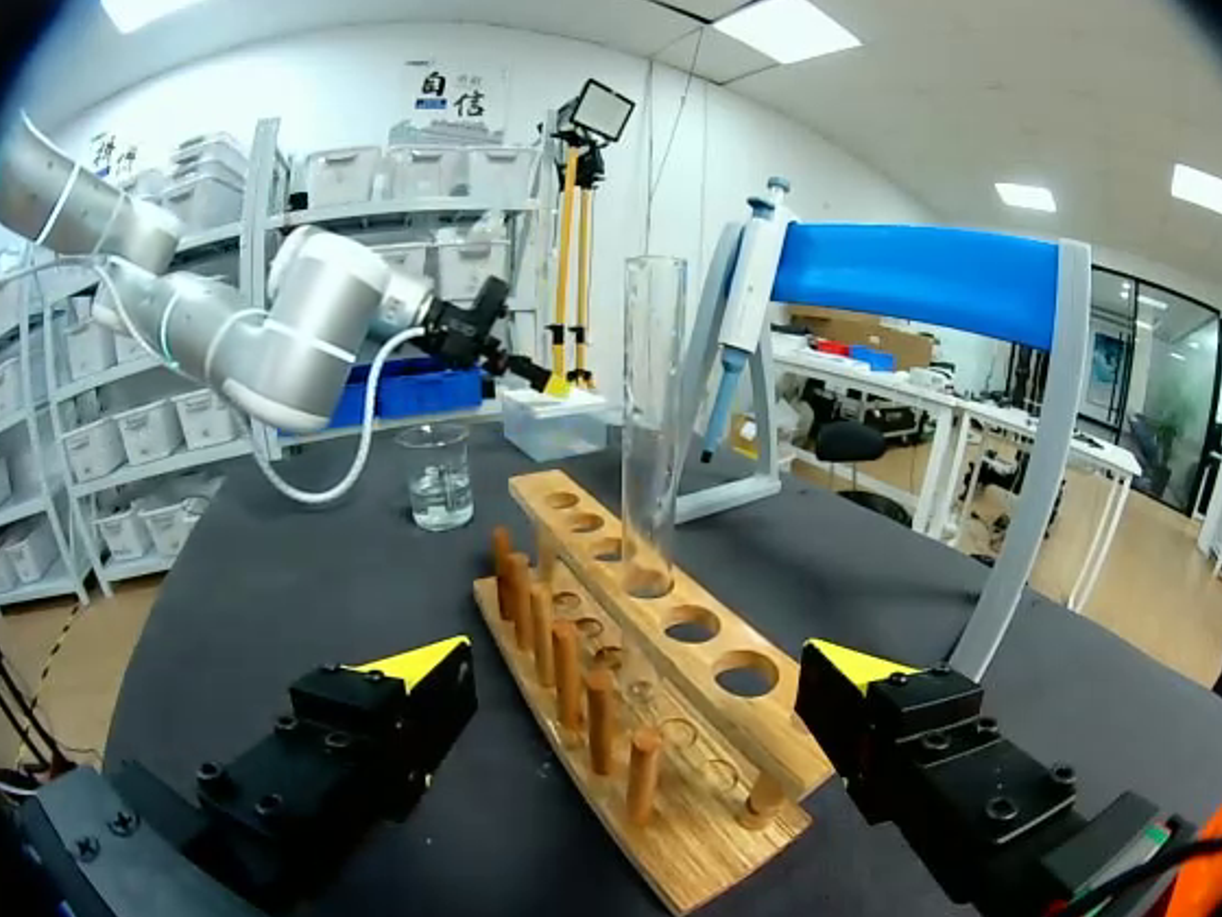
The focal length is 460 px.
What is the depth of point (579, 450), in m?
0.580
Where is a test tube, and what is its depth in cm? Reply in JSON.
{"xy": [653, 278], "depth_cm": 13.1}
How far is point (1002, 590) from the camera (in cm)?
18.1
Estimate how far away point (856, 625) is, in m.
0.282
